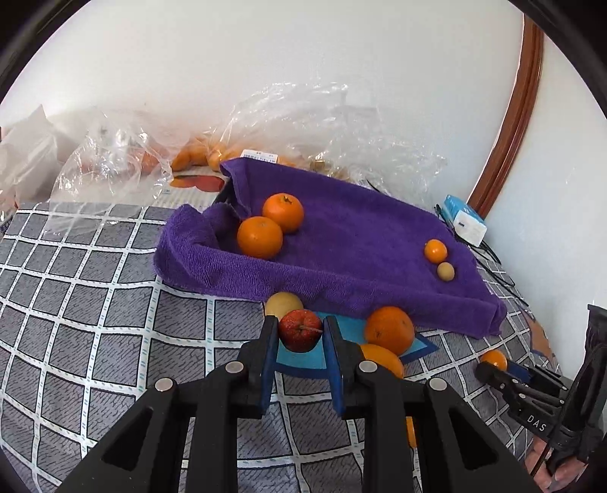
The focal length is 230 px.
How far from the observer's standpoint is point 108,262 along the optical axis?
146 millimetres

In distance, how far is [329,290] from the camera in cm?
16.3

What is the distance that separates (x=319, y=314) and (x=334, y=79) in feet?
1.352

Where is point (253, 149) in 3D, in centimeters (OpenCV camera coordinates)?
(-7.1, -17.6, 32.7)

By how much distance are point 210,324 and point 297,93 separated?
1.137 ft

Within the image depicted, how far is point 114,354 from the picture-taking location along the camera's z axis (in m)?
0.102

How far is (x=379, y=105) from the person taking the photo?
0.370m

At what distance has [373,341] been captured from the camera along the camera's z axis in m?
0.156

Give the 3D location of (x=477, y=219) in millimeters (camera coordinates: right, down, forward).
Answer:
(398, -98, 404)

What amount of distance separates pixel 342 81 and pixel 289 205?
31.9 cm

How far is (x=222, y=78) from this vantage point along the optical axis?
11.72 inches

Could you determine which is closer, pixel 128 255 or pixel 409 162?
pixel 128 255

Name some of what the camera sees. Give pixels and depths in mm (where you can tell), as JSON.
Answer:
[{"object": "small red fruit", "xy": [300, 331], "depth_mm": 109}, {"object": "small orange", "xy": [435, 250], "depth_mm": 275}, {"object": "pale yellow-tan fruit", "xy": [284, 304], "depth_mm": 150}, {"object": "small tan fruit", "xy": [445, 272], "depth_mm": 255}, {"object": "checked cloth", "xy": [95, 303]}, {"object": "purple towel", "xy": [341, 243], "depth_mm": 254}]

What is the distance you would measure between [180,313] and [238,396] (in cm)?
9.9

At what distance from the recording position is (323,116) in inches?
13.71

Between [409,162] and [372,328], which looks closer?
[372,328]

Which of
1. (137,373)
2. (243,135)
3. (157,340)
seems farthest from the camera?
(243,135)

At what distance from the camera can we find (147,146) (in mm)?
218
